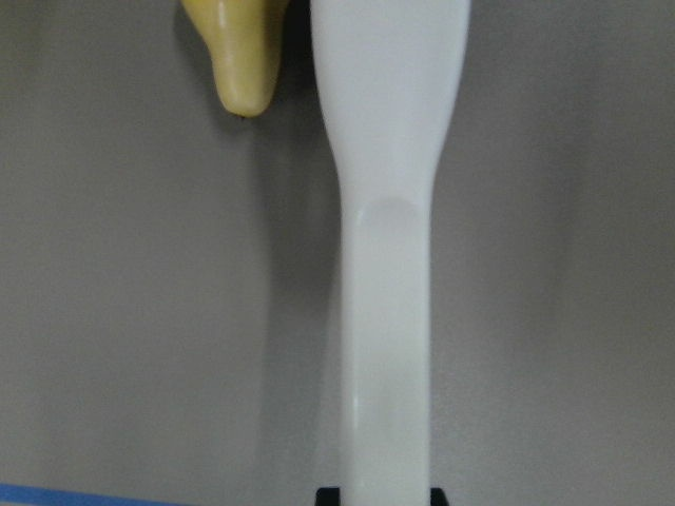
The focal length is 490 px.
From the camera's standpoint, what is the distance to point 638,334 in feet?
0.69

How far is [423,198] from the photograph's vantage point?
109mm

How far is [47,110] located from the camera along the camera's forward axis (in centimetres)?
17.7

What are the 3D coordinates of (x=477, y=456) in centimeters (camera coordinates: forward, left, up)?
(22.4, -6.4, -9.5)

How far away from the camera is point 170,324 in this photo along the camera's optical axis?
0.661 ft

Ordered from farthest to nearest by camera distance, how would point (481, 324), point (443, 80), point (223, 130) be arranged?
point (481, 324), point (223, 130), point (443, 80)

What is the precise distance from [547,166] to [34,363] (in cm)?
22.4

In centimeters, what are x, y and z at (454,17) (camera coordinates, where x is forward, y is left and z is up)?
(10.4, -2.5, 5.0)

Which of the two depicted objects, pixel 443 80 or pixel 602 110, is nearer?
pixel 443 80

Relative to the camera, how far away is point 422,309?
110mm

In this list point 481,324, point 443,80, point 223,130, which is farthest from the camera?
point 481,324

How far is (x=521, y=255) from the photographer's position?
0.649 feet

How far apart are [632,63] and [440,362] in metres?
0.14

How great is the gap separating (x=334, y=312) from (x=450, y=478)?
3.93 inches

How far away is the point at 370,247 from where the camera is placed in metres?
0.11

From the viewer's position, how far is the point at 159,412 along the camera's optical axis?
0.698 ft

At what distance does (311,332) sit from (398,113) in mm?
121

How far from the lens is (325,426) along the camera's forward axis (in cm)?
21.7

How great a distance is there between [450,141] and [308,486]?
0.17 meters

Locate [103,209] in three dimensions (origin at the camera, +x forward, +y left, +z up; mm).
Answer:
(187, 90, 16)

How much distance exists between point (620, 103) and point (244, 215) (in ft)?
0.49

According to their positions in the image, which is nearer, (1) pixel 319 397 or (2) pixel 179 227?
(2) pixel 179 227

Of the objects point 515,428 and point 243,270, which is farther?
point 515,428
